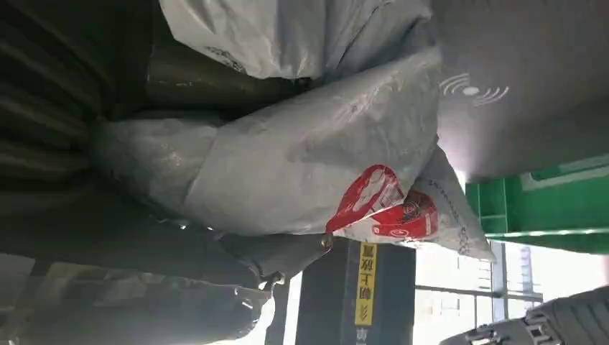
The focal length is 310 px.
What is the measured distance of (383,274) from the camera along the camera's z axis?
1.215 feet

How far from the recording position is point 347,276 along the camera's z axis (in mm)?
352

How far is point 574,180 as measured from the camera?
0.35 metres

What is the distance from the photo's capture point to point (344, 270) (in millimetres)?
353

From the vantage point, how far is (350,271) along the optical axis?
1.162ft

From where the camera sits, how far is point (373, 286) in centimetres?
36.5

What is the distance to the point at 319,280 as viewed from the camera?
353 mm

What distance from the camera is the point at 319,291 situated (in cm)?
35.1

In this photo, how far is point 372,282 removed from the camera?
0.36 meters
